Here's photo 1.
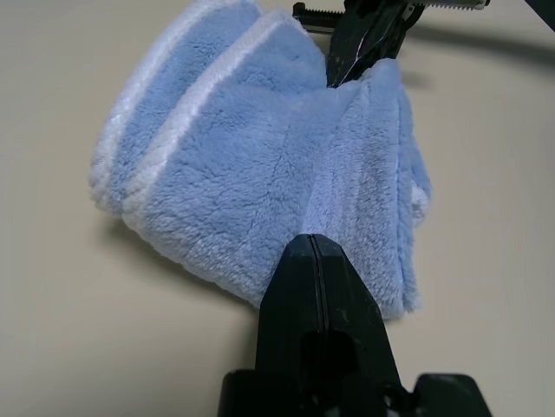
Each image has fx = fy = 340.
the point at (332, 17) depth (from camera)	26cm
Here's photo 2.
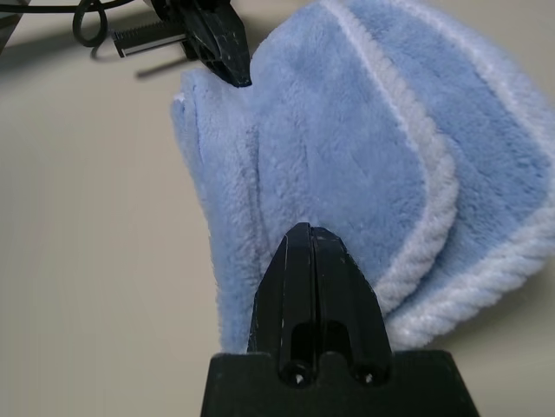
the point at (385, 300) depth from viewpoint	11cm
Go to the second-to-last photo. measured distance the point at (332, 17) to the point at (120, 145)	22cm
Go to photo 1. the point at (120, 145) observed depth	10cm
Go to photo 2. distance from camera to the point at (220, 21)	22cm
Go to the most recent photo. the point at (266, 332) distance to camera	8cm
